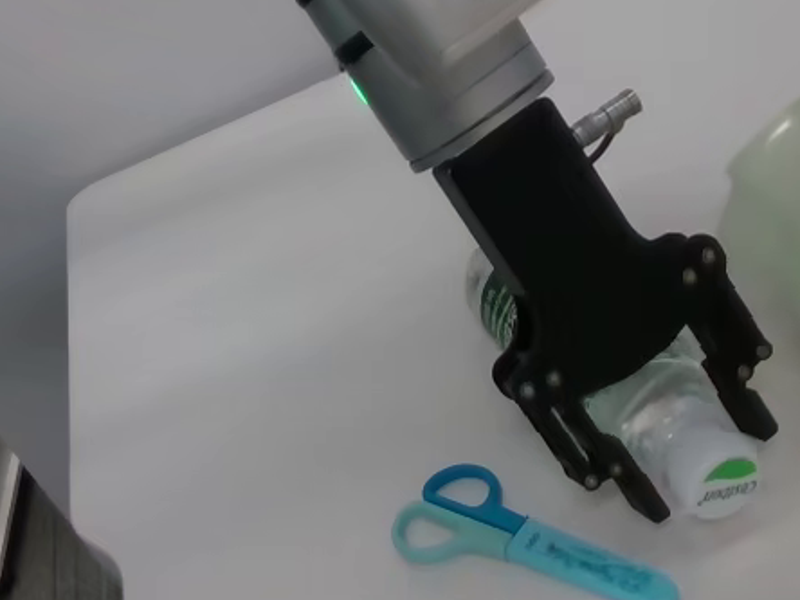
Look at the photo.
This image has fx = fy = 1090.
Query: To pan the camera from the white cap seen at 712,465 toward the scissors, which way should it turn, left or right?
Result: left
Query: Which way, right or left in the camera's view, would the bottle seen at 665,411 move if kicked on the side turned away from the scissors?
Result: left
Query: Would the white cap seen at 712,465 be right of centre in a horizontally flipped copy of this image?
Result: no
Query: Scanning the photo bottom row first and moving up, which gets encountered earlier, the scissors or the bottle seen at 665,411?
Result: the scissors
